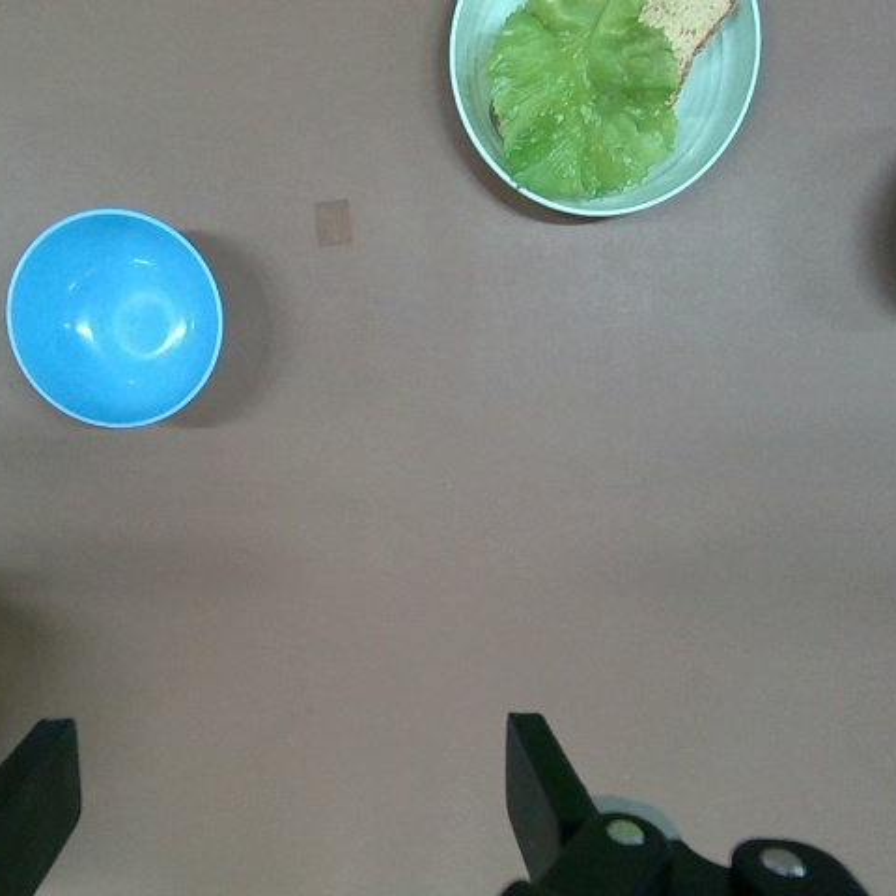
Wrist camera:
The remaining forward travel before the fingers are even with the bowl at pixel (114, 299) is 33.7 cm.
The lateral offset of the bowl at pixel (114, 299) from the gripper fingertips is 14.4 cm left.
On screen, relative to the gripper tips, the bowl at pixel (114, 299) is higher.
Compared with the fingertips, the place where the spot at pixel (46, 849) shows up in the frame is lower.
